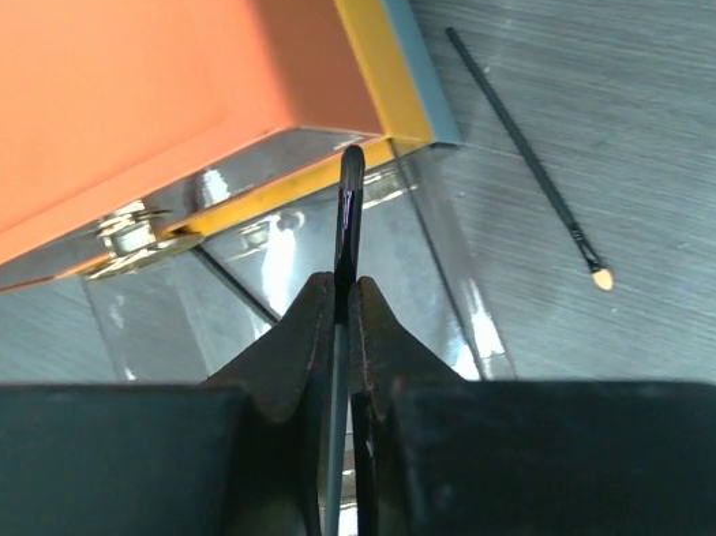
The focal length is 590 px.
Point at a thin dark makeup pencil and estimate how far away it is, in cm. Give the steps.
Position in the image: (602, 276)
Edge pixels: (453, 28), (609, 288)
Size in pixels = sqrt((609 - 453)^2 + (288 - 28)^2) = 303 px
True size: about 16.6 cm
Distance = focal length * true size / size in pixels = 590 * 16.6 / 303 = 32.3 cm
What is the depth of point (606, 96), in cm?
30.7
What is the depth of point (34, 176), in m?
0.161
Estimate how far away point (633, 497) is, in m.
0.030
